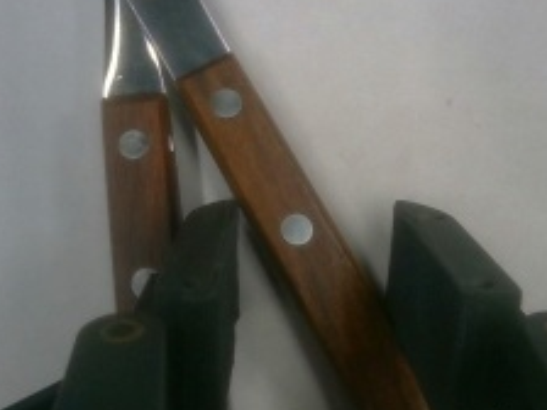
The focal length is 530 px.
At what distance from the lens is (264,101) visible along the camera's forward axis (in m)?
0.11

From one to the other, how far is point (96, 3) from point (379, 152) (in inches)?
2.73

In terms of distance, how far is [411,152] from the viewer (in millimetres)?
113

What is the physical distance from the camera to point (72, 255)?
4.37 inches

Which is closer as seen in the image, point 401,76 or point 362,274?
point 362,274

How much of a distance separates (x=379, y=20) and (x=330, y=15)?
11 millimetres

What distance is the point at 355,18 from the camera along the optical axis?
0.378ft

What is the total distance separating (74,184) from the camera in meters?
0.11

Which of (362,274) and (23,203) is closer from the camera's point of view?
(362,274)

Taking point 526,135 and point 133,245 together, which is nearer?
point 133,245

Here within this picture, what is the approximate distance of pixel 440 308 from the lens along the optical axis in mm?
71

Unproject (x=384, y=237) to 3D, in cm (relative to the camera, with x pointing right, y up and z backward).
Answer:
(2.3, -0.7, -11.2)

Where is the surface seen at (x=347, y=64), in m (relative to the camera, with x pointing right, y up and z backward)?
(0.016, 0.030, -0.114)

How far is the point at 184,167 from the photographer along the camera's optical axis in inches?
4.01

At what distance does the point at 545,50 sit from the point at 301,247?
72 millimetres

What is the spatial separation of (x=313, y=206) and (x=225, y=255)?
2.0 centimetres

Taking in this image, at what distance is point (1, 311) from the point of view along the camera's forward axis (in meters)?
0.11

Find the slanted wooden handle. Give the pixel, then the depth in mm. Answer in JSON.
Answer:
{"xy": [301, 245], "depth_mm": 90}
